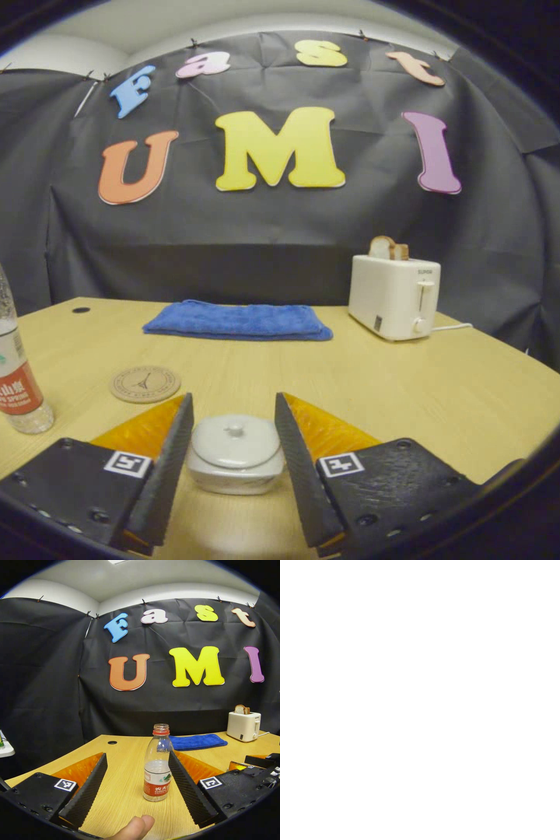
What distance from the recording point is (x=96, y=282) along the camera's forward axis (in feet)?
2.203

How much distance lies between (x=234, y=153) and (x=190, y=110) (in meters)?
0.282

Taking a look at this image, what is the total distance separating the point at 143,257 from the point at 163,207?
177 millimetres

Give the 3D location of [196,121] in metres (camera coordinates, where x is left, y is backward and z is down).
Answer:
(0.239, -0.621, -0.579)

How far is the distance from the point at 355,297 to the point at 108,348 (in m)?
0.551

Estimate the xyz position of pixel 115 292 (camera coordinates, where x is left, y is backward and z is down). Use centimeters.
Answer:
(52.0, -67.9, 4.6)

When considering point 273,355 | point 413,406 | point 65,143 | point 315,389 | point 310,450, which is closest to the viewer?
point 310,450

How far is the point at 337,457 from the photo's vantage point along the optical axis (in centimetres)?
7.2

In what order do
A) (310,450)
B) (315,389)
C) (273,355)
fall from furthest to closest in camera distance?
(273,355) → (315,389) → (310,450)

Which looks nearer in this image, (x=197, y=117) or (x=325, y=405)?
(x=325, y=405)

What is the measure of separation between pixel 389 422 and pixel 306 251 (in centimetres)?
50.8

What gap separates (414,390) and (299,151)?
0.669 meters

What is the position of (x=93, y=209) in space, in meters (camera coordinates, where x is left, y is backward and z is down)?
(0.588, -0.619, -0.268)

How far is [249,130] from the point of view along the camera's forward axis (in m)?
0.615

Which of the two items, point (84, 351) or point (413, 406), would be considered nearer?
point (413, 406)

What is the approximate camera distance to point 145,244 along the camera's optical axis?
0.647m

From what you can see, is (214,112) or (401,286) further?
(214,112)

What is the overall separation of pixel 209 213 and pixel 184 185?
0.425ft

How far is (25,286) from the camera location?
0.520 metres

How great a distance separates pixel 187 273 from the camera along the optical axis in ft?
2.184

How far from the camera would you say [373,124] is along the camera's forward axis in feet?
1.878

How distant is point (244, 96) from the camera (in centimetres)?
60.0

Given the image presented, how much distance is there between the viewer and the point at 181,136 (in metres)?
0.625
